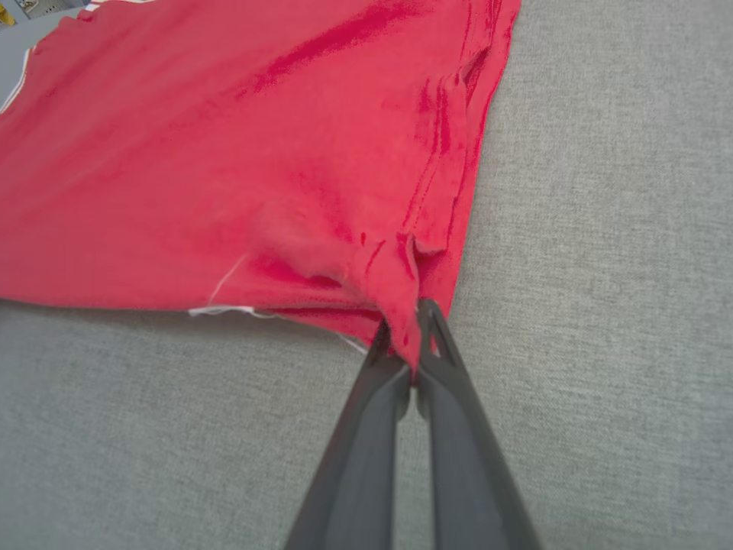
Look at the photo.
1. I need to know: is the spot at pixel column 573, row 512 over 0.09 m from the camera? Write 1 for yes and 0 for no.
1
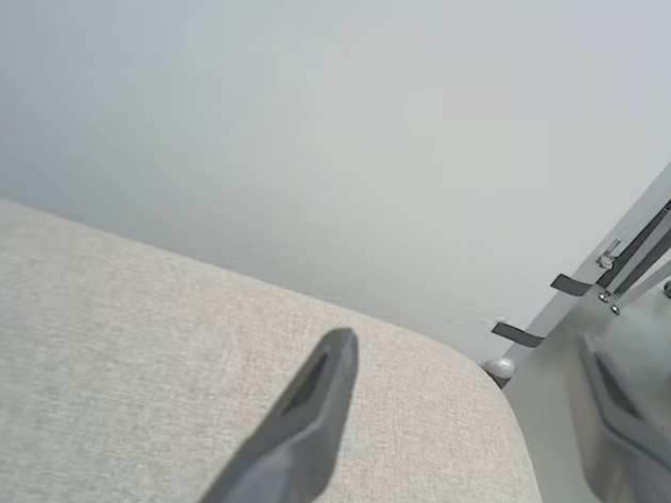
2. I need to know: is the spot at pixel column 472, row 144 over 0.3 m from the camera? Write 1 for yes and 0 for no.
1
